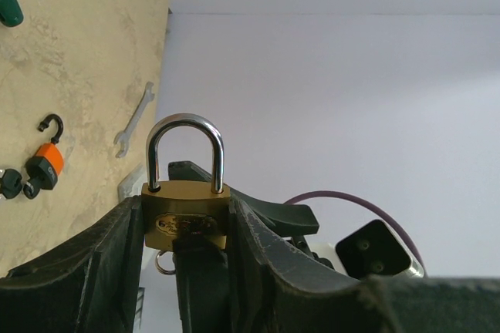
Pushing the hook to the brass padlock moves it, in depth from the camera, closer
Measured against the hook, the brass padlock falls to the right in the image.
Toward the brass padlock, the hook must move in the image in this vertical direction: down.
